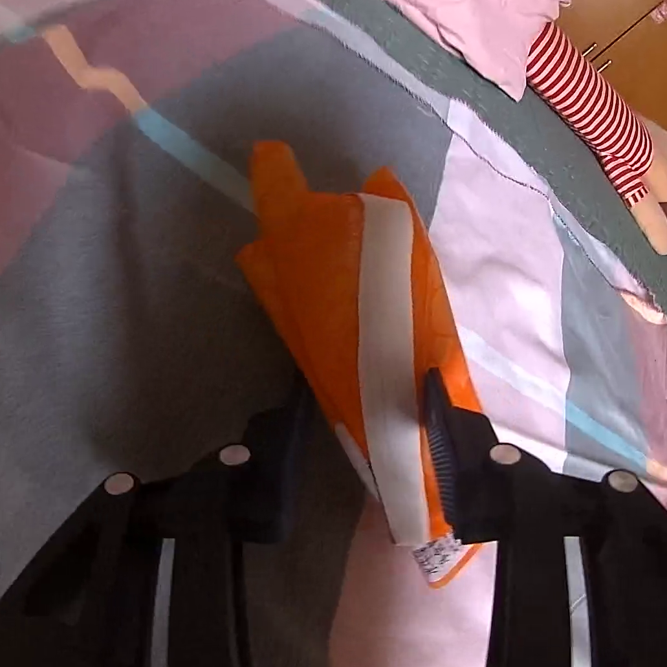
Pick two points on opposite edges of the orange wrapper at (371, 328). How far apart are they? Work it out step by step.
Actual size ≈ 5.3 cm
Edge pixels: (300, 369), (444, 287)
Apparent size = √((444 - 300)² + (369 - 287)²) = 166 px
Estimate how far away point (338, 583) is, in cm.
10.2
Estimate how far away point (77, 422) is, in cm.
8.3
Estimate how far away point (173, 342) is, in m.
0.11
